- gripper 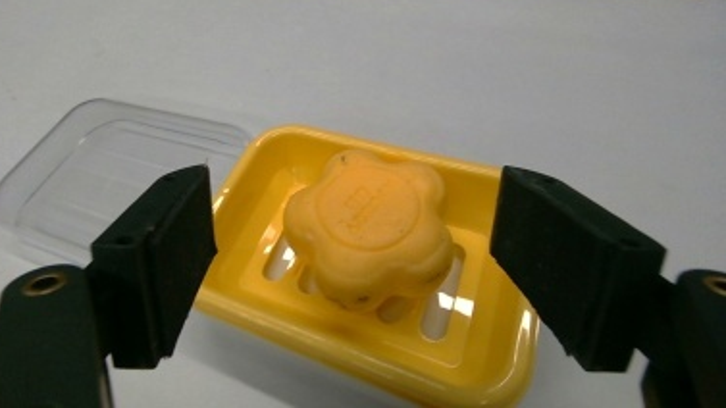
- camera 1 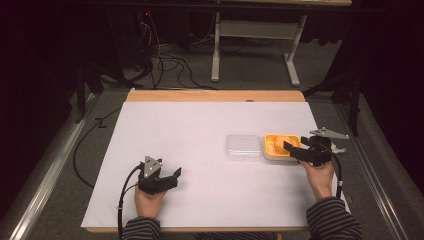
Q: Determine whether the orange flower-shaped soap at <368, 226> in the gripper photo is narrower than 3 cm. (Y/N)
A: N
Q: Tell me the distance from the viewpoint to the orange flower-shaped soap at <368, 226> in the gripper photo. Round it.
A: about 15 cm
